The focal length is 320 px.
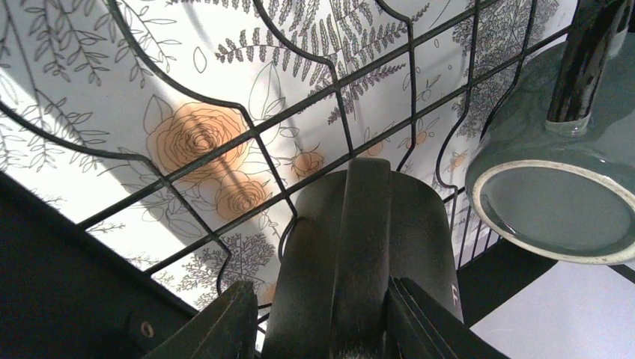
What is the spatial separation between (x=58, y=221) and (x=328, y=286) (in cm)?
9.0

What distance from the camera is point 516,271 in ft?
1.07

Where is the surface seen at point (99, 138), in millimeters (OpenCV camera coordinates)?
(-79, -16, 116)

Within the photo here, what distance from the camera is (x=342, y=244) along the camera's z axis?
9.3 cm

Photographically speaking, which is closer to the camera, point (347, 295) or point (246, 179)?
point (347, 295)

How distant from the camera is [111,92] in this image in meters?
0.11

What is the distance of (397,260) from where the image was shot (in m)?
0.12

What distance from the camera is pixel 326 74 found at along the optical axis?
0.476 ft

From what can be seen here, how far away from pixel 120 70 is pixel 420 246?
12.6 centimetres

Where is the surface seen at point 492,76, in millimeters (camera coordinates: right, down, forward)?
(112, -68, 206)

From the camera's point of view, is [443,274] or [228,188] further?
[228,188]

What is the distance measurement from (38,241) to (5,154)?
3.6 centimetres

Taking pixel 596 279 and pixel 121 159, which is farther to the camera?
pixel 596 279

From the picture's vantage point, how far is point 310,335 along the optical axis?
11.0cm

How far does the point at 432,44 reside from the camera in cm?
16.5

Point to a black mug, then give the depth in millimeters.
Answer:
[359,224], 97 millimeters

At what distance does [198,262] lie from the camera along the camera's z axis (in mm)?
179

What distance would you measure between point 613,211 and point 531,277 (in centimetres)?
22.1
